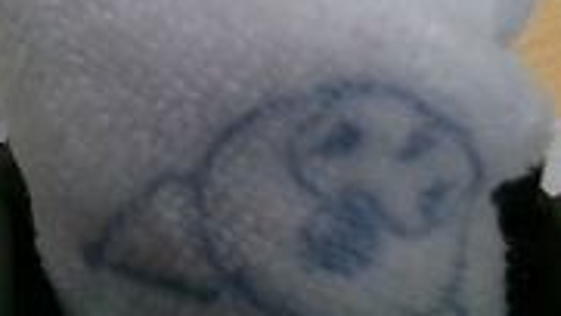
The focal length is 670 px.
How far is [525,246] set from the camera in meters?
0.083

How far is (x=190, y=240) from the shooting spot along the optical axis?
6.5 cm

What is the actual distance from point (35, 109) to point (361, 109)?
0.104 feet

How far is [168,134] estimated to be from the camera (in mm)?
63

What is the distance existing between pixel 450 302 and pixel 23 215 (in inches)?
1.87

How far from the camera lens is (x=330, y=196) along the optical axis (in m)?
0.065

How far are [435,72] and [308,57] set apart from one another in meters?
0.012

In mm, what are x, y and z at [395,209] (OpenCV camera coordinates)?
(10, 5, 67)

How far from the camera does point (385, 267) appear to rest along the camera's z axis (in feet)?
0.221

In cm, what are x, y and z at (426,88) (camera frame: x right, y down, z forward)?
(1.3, -0.7, 6.5)

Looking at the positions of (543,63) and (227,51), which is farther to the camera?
(543,63)

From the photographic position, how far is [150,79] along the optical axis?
6.1 centimetres

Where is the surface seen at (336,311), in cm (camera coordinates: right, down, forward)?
(0.5, 1.4, 6.7)

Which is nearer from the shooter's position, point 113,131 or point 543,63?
point 113,131

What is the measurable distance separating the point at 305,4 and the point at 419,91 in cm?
1.3

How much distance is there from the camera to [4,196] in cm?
7.9

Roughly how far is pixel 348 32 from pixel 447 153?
1.5 cm

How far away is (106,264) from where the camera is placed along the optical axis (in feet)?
0.224

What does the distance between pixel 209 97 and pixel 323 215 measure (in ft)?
0.051

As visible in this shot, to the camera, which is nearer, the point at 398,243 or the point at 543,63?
the point at 398,243

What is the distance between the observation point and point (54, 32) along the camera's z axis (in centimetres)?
6.2
